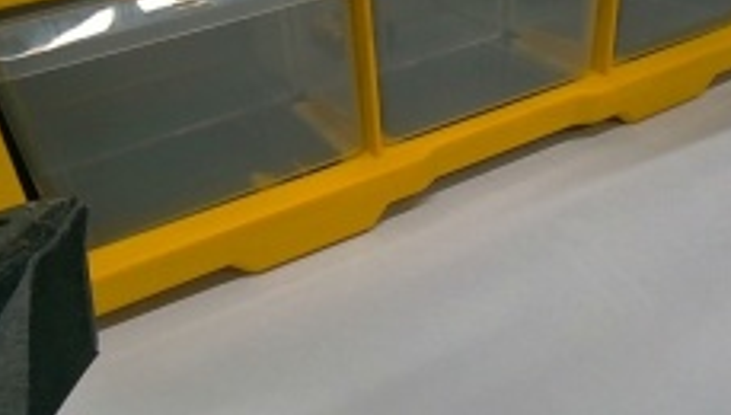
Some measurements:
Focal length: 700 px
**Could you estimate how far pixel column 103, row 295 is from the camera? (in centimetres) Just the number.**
22.4

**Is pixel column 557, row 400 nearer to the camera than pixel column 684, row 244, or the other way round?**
pixel column 557, row 400

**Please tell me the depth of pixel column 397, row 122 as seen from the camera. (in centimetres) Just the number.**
27.1

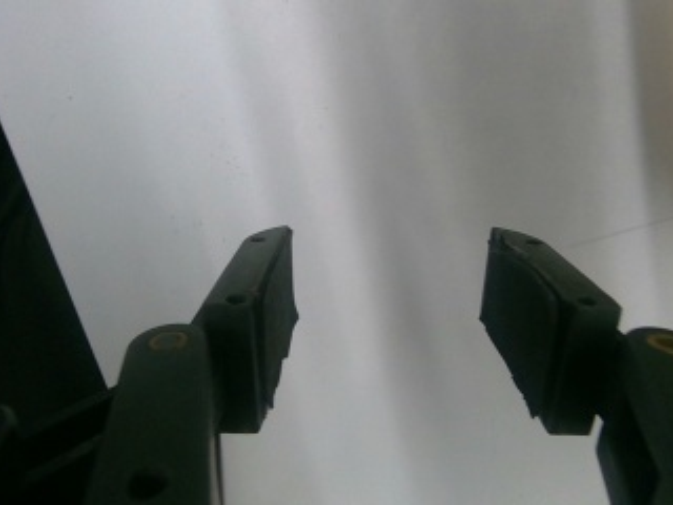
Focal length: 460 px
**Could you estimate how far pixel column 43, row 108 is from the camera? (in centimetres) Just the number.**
18.1

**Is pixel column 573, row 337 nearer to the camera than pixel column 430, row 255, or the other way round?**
pixel column 573, row 337

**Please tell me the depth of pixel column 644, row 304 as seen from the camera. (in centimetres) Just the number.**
19.9

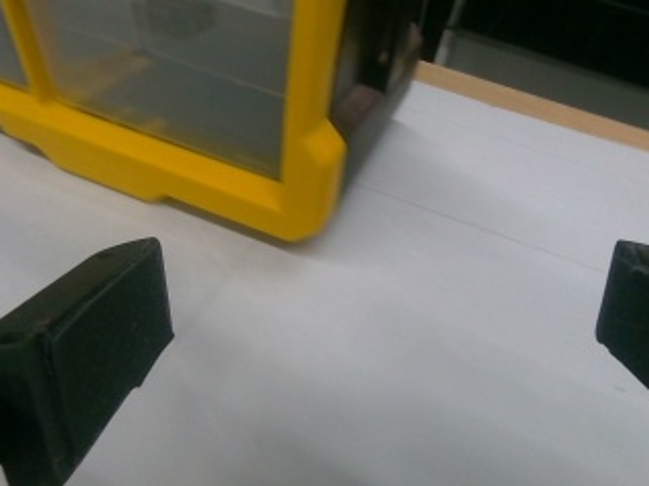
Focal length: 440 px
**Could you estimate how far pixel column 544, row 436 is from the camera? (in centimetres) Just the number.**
14.1

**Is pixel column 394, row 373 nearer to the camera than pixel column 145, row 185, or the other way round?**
pixel column 394, row 373

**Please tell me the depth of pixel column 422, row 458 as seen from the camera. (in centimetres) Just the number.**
13.3

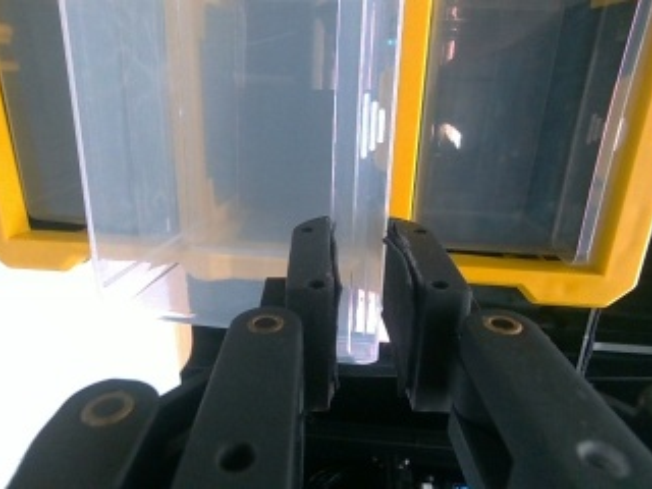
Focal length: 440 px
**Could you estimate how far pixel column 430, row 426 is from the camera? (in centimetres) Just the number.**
123.7

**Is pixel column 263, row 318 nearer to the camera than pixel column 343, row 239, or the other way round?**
pixel column 263, row 318

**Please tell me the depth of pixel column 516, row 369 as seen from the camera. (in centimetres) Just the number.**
6.2

